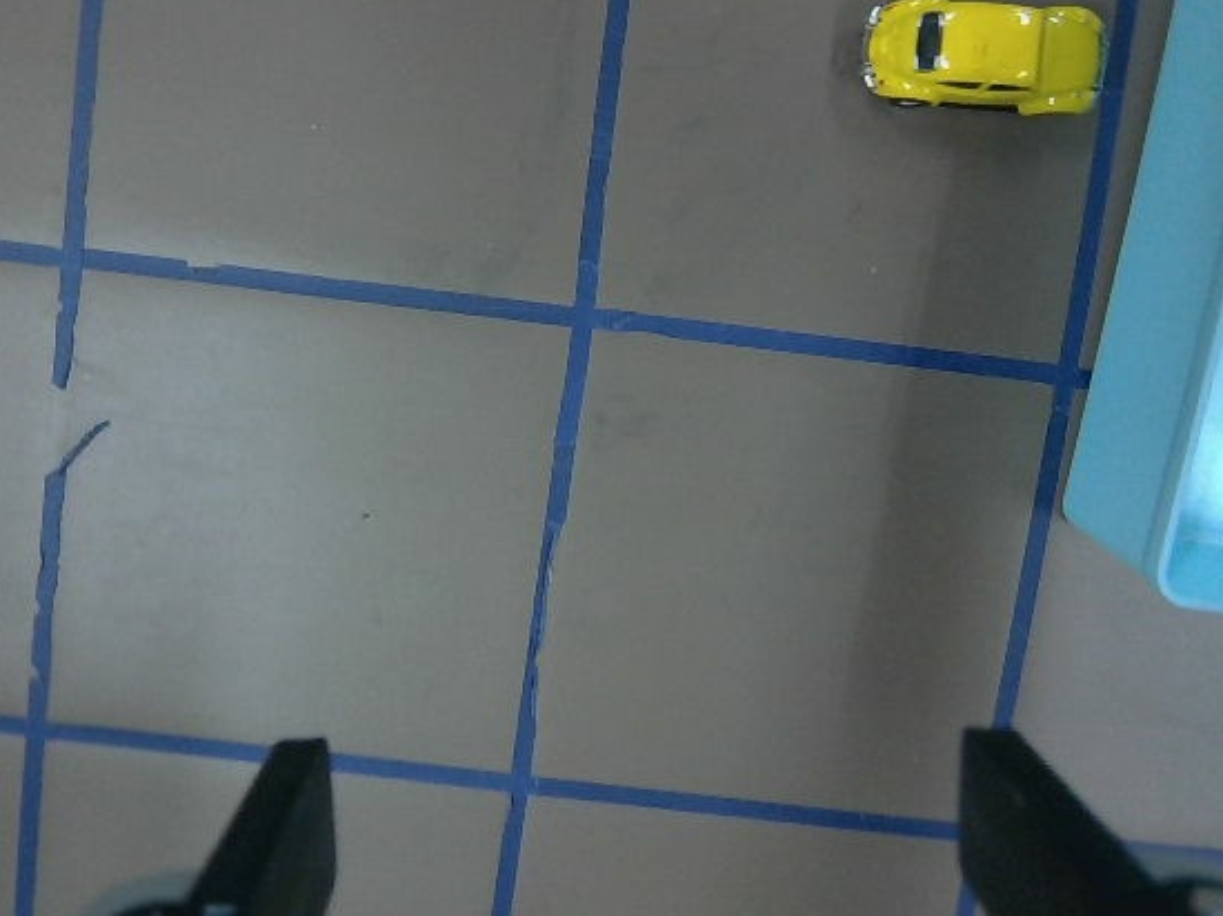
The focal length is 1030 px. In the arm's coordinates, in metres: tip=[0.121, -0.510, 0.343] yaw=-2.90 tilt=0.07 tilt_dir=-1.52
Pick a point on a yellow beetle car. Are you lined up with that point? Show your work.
Yellow beetle car: pixel (937, 50)
Where the gripper would land: (580, 472)
Offset right in the image ≈ 0.162 m
Offset up in the image ≈ 0.191 m
Image right, in the arm's axes = (cos(yaw), sin(yaw)) = (cos(-2.90), sin(-2.90)) = (-0.971, -0.239)
Image up, in the arm's axes = (-sin(yaw), cos(yaw)) = (0.239, -0.971)
Move = offset right × image right + offset up × image up = 0.162 × (-0.971, -0.239) + 0.191 × (0.239, -0.971) = (-0.112, -0.224) m
New position = tip + move = (0.121, -0.510) + (-0.112, -0.224) = (0.009, -0.734) m
Length of the move = √((-0.112)² + (-0.224)²) = 0.250 m
Lined up (within 0.02 m)? 0.250 ≥ 0.02, so no
